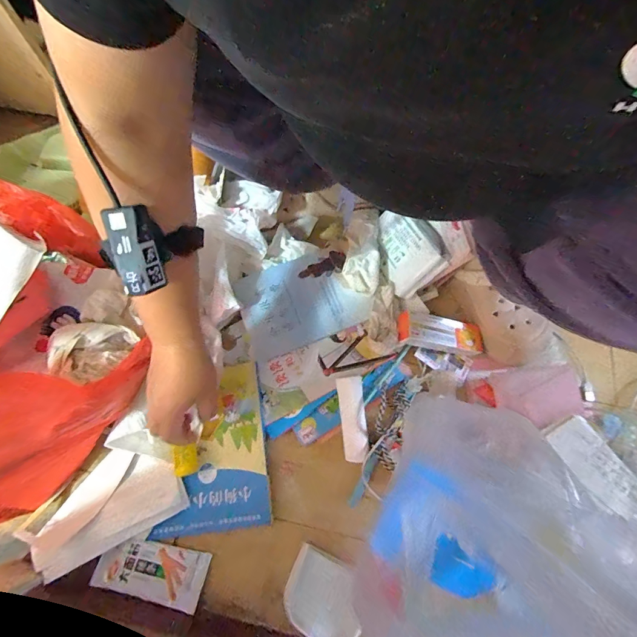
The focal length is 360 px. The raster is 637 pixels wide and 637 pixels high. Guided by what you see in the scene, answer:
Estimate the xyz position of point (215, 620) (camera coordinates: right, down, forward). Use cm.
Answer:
(-12.6, 37.1, 44.4)

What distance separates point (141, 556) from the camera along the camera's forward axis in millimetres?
470

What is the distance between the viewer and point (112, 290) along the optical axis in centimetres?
43.1

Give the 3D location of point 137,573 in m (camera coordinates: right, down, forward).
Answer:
(-0.232, 0.326, 0.464)

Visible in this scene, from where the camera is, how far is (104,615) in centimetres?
43.6

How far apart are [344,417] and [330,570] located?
19.1cm

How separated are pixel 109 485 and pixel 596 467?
0.65 meters

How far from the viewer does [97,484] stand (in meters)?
0.50

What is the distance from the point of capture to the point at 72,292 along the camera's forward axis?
1.485ft

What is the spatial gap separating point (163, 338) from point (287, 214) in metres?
0.33

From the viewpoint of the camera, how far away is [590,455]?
46.9 centimetres

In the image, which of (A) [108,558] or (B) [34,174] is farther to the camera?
(B) [34,174]

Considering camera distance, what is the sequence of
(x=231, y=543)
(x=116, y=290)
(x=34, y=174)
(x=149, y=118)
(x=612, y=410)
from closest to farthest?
(x=149, y=118)
(x=116, y=290)
(x=231, y=543)
(x=612, y=410)
(x=34, y=174)

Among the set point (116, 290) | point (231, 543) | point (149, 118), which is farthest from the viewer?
point (231, 543)

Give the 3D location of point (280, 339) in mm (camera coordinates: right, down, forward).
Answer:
(-58, 32, 558)

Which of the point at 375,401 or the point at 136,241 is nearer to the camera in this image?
the point at 136,241

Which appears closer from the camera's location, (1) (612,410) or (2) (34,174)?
(1) (612,410)

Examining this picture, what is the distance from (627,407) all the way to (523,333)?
196 millimetres

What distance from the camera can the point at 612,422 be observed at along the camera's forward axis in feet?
1.78

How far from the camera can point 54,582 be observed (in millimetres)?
438

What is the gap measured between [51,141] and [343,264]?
23.89 inches

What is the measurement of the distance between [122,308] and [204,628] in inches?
15.77

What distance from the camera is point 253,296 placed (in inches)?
22.75
